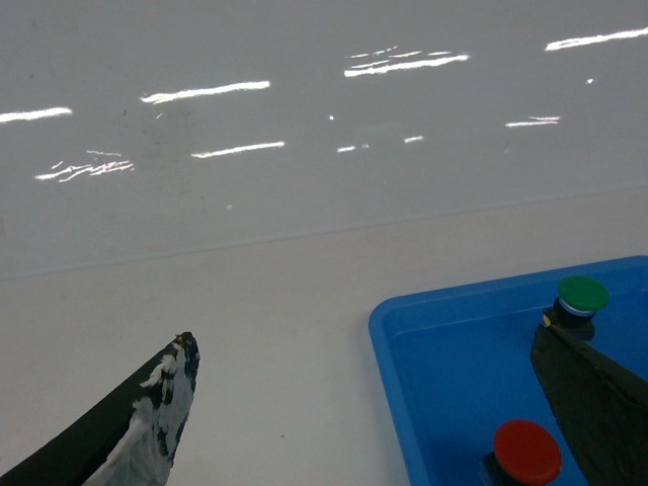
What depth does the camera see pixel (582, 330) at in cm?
around 34.5 cm
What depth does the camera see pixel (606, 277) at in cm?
around 40.9 cm
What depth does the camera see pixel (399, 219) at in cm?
around 56.1 cm
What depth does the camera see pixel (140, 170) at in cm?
around 51.0 cm
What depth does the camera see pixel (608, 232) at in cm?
around 49.6 cm
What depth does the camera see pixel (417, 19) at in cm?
around 48.0 cm
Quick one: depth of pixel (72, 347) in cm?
around 43.5 cm
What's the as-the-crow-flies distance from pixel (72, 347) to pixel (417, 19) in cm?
around 53.5 cm
